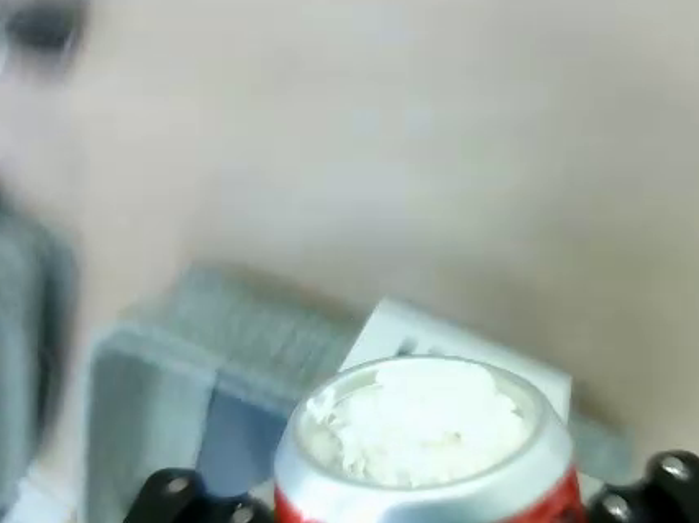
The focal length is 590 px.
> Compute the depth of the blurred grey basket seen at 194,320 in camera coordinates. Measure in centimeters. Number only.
26.9
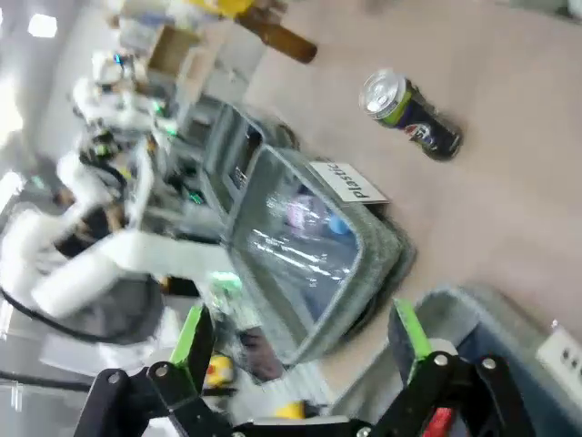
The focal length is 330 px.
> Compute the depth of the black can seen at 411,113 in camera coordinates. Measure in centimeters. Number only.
31.6
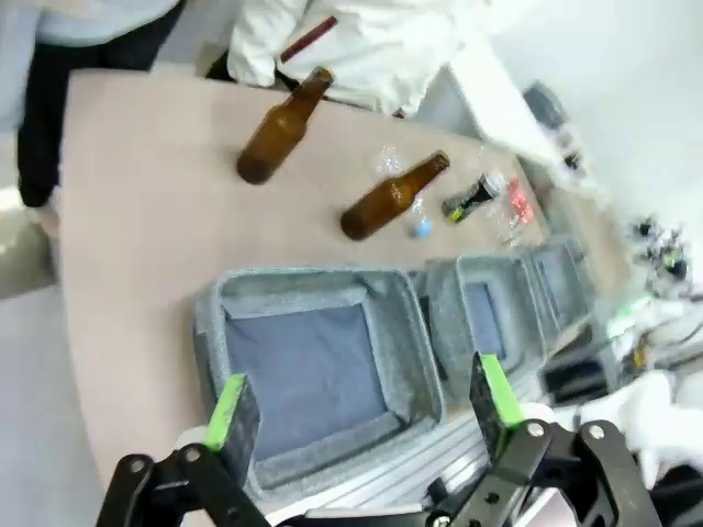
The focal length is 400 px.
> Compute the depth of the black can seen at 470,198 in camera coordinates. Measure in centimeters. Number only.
72.6
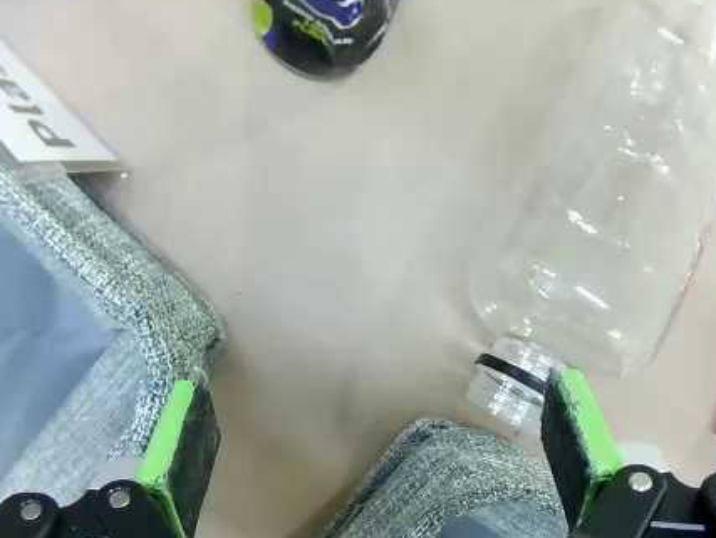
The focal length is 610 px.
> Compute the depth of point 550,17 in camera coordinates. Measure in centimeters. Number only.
28.3
